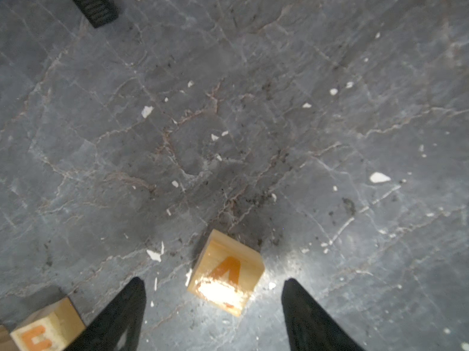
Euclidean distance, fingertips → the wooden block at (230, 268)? approximately 10 mm
